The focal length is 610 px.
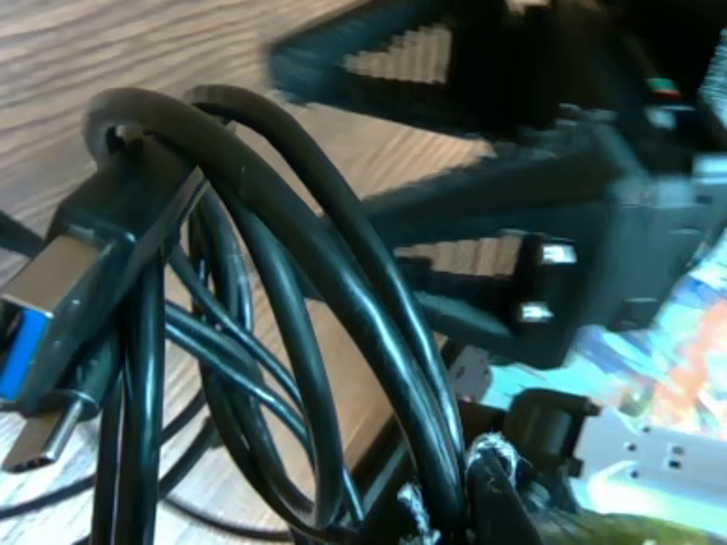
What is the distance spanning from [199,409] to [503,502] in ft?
1.094

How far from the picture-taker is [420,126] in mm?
208

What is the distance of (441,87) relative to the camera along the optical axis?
0.196 meters

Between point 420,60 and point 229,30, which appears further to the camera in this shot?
point 229,30

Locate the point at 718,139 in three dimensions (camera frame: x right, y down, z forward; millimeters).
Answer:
(75, -28, 119)

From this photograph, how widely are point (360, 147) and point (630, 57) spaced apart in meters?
0.351

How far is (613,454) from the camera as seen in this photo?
15.27 inches

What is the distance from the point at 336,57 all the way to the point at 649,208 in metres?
0.109

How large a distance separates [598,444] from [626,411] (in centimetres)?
93.5

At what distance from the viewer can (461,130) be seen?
8.18 inches

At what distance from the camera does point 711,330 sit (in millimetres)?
985

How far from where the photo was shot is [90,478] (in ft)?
1.109

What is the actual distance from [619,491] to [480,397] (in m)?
0.227

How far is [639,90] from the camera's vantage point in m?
0.127

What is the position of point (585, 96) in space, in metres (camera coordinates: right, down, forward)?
(0.052, -0.041, 0.135)

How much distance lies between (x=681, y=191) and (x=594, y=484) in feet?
1.048

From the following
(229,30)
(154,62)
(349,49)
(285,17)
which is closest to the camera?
(349,49)

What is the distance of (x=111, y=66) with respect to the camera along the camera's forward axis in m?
0.329

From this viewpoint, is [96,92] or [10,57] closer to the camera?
[10,57]

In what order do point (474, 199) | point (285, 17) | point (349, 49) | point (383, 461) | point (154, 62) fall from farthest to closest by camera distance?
point (383, 461) > point (285, 17) > point (154, 62) > point (349, 49) > point (474, 199)

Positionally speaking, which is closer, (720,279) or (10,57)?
(10,57)

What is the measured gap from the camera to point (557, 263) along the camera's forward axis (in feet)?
0.425

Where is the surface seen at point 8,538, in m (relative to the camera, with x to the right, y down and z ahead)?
(-0.162, 0.123, 0.312)
